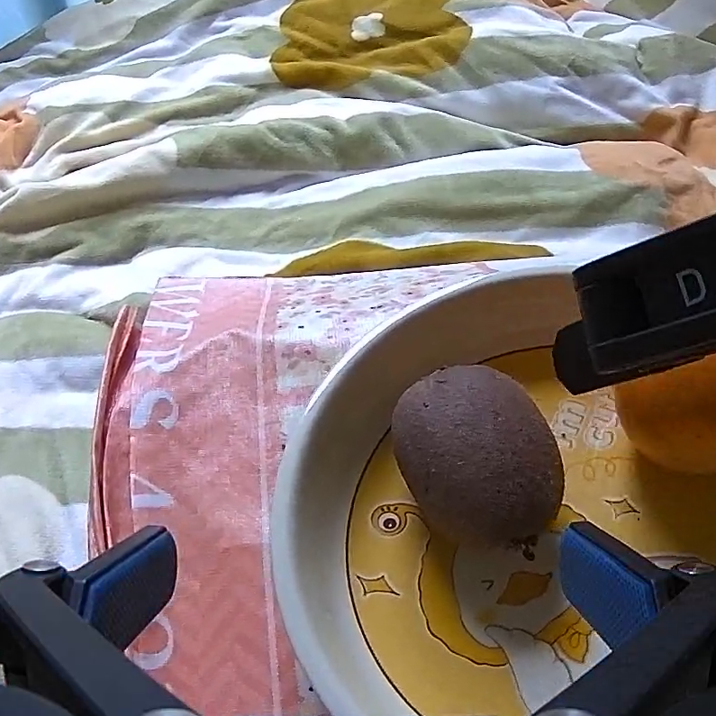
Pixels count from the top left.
Q1. Counting pixel columns from the left edge, does the kiwi sit in a higher-numbered column than the orange located at column 710, row 412?
A1. no

Q2. If the photo were cut vertically halfway between the kiwi and the orange located at column 710, row 412, would the kiwi be on the left or right piece?
A2. left

